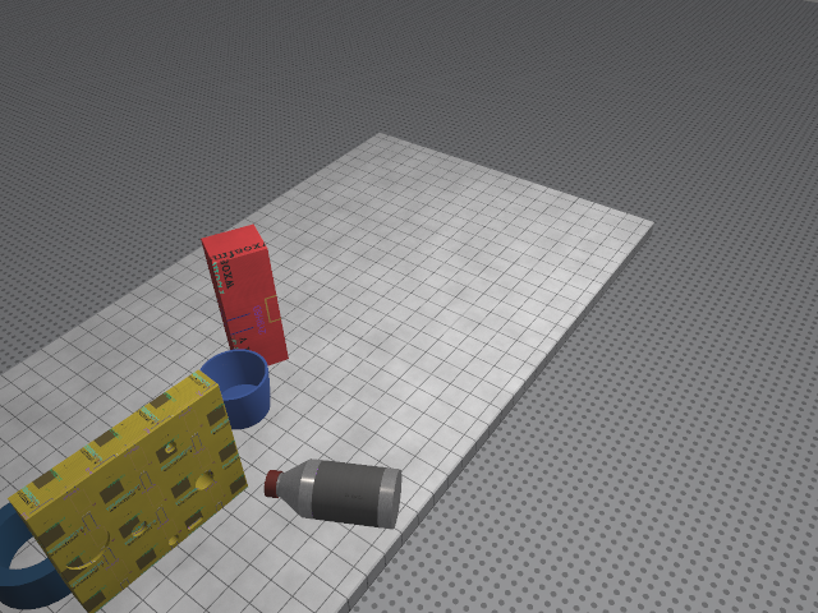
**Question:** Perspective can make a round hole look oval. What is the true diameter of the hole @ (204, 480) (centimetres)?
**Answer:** roughly 2.3cm

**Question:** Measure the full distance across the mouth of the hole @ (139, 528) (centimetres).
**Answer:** roughly 1.7cm

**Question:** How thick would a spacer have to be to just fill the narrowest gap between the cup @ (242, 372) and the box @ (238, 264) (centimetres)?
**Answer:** roughly 1.4cm

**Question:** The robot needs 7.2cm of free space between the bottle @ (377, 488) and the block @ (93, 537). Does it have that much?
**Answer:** no

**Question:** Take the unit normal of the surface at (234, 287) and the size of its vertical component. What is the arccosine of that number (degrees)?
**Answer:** roughly 90 degrees

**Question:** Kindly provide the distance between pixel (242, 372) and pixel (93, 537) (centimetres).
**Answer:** roughly 30.0cm

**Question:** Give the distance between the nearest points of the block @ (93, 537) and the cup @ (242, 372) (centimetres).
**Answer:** roughly 5.7cm

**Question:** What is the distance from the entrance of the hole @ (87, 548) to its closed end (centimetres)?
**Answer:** roughly 0.4cm

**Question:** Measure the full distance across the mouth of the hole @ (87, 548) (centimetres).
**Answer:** roughly 4.5cm

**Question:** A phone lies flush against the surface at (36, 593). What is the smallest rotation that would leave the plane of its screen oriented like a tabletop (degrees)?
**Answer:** roughly 90 degrees

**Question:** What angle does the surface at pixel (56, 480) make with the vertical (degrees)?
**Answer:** roughly 90 degrees

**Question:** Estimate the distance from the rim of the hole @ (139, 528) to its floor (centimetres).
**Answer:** roughly 0.6cm

